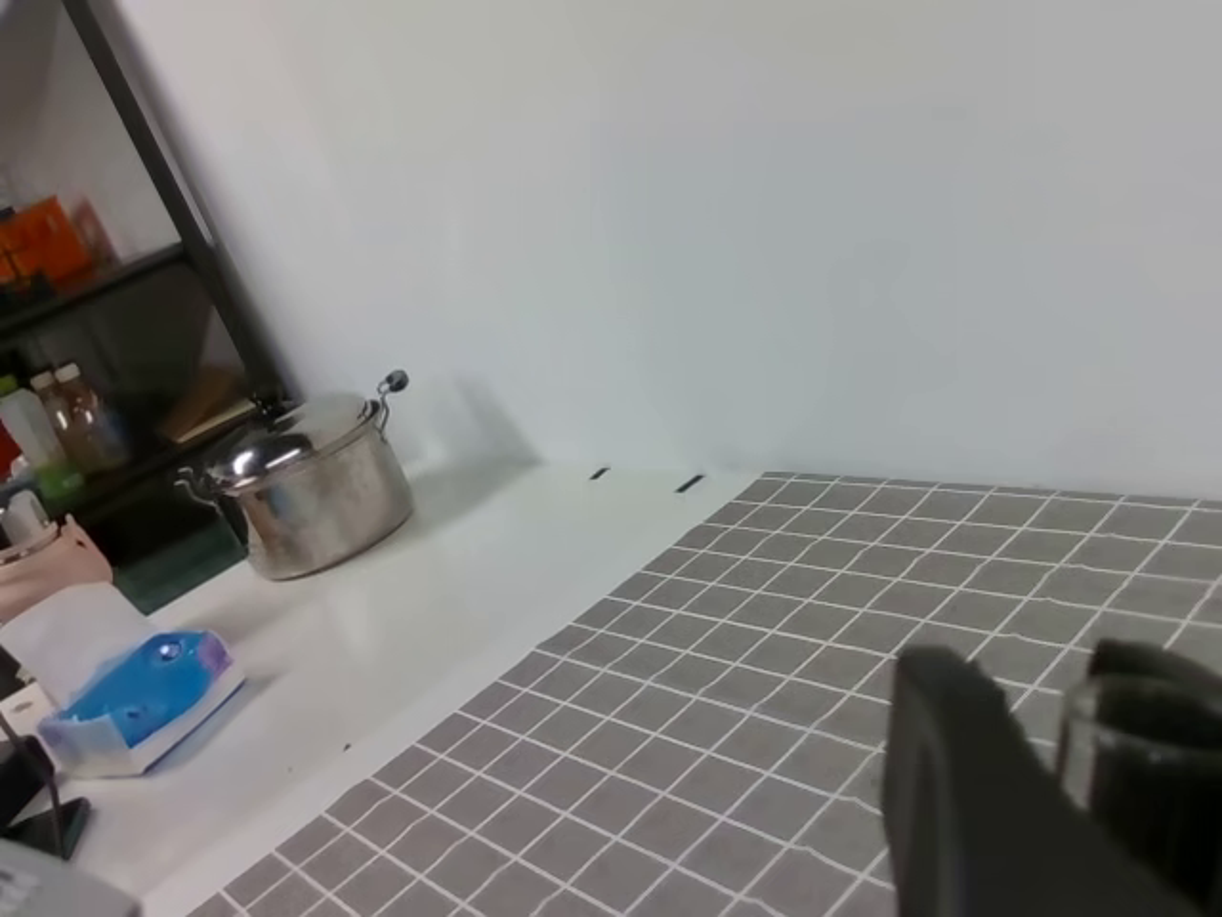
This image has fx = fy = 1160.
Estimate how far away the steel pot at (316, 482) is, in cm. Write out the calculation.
Actual size ≈ 17.7 cm
Edges: (287, 413), (342, 560)
Size in the image = √((342 − 287)² + (560 − 413)²) = 157 px
Distance = focal length × actual size ÷ size in the image = 1160 × 17.7 ÷ 157 = 130.8 cm
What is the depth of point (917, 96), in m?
0.755
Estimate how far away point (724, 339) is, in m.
0.999
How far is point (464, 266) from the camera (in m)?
1.239
